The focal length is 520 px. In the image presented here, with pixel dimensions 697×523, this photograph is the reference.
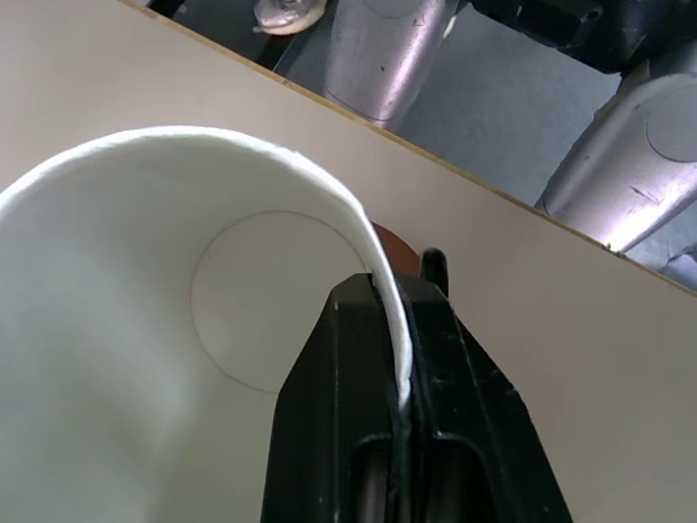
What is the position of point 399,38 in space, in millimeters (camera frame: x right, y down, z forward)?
(38, -168, 385)

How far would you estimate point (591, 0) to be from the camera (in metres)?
0.30

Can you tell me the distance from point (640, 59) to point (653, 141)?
56 millimetres

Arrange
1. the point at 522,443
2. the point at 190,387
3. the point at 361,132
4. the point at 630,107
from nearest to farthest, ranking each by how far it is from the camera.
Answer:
1. the point at 522,443
2. the point at 190,387
3. the point at 361,132
4. the point at 630,107

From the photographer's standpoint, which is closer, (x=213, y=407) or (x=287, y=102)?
(x=213, y=407)

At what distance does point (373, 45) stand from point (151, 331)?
340mm

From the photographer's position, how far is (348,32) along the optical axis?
15.93 inches

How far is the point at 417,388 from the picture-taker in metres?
0.06

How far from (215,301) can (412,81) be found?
13.34 inches

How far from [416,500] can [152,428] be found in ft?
0.24

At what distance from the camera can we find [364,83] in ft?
1.40

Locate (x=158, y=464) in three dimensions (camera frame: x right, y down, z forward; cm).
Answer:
(-4.0, 4.3, 10.8)

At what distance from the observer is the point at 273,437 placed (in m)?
0.06

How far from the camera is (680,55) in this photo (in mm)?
321

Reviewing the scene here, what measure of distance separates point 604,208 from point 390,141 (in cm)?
21.1

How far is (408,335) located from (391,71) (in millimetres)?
377

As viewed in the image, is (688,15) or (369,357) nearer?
(369,357)

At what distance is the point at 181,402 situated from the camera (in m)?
0.12

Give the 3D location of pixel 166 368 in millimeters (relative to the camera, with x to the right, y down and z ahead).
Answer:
(-45, 26, 124)

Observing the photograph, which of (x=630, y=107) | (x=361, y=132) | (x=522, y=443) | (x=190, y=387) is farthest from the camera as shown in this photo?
(x=630, y=107)

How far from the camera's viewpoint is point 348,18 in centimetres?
39.8

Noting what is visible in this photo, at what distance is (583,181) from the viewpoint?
37.6cm

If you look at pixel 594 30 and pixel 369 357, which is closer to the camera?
pixel 369 357
